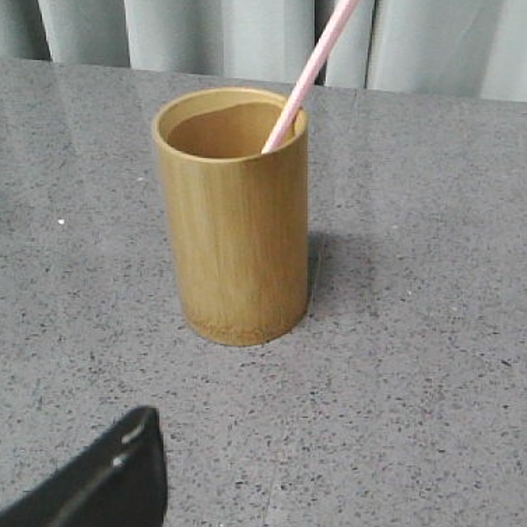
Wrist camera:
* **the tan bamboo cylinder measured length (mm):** 147
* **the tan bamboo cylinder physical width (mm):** 74
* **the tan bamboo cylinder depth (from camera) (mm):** 341
